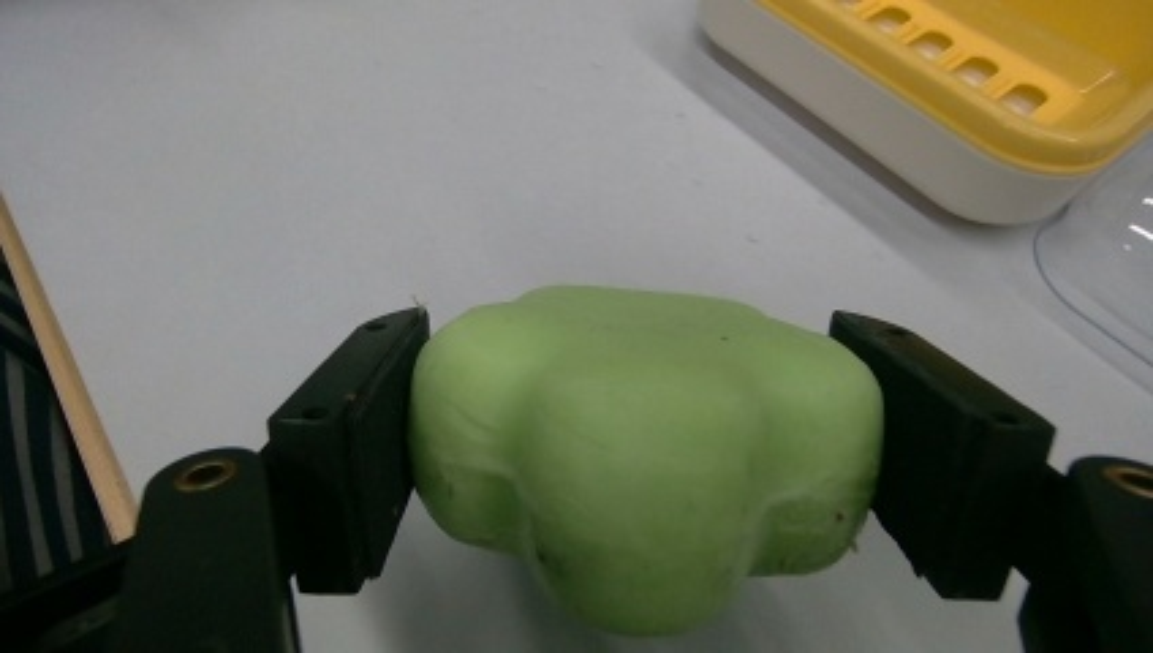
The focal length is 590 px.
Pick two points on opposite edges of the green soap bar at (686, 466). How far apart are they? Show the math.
Physical span: about 6.1 cm
Opposite edges: (411, 443), (875, 482)
Apparent span = sqrt((875 - 411)^2 + (482 - 443)^2) = 466 px
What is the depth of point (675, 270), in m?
0.162
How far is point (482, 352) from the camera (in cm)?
7.4
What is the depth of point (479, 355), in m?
0.074
